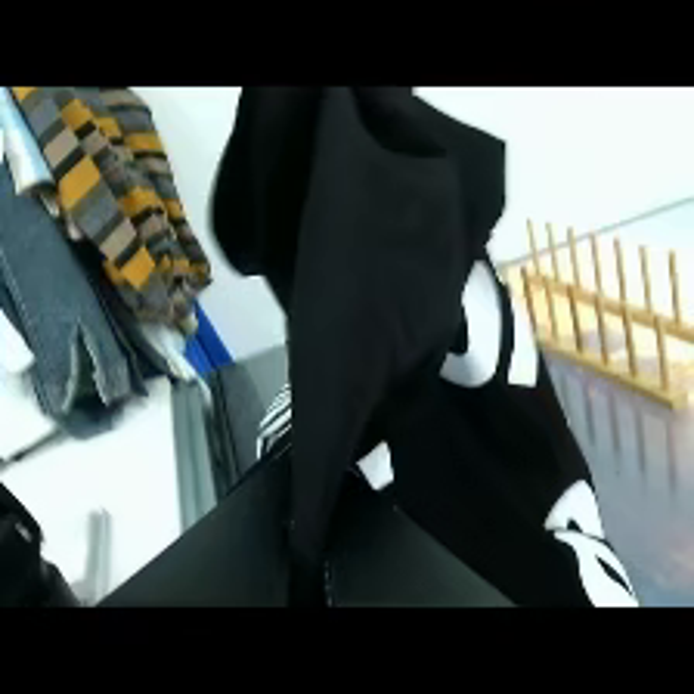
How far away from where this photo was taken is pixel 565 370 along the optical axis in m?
0.843

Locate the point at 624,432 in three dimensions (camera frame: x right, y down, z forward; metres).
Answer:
(0.323, 0.049, 0.714)

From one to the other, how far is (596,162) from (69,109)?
0.855 metres

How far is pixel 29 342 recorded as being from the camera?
0.952 metres

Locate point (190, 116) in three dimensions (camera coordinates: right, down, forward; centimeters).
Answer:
(-19.7, -47.5, 126.3)

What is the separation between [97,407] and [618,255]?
0.779 m

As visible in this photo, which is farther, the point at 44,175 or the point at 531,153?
the point at 531,153

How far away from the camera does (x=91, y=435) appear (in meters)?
1.030

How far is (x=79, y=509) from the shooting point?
0.863 meters

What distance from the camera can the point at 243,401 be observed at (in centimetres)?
100.1

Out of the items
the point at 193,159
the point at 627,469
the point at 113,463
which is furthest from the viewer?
the point at 193,159

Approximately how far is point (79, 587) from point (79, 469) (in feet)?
0.890

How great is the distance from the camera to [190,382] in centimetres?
110.4

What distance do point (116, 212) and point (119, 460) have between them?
324 millimetres

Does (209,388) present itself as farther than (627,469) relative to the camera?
Yes

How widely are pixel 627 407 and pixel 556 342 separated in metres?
0.179

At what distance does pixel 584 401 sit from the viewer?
77.9 centimetres

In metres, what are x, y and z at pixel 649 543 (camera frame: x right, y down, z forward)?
(0.282, 0.130, 0.580)

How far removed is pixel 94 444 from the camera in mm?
1009

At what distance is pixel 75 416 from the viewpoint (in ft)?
3.365

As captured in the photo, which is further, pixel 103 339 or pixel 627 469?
pixel 103 339

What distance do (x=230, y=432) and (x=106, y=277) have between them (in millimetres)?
273

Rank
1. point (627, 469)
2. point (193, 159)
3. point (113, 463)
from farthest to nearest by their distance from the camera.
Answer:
1. point (193, 159)
2. point (113, 463)
3. point (627, 469)
